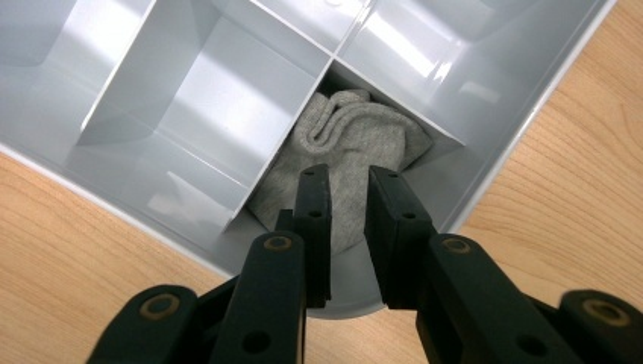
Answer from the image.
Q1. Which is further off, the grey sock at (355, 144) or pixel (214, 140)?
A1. Pixel (214, 140).

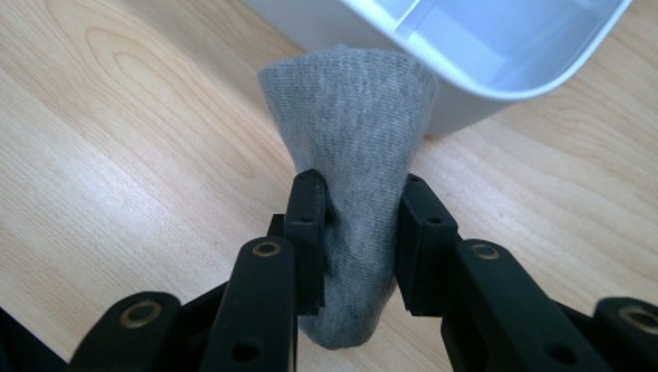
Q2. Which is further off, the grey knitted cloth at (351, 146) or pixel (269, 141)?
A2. Pixel (269, 141).

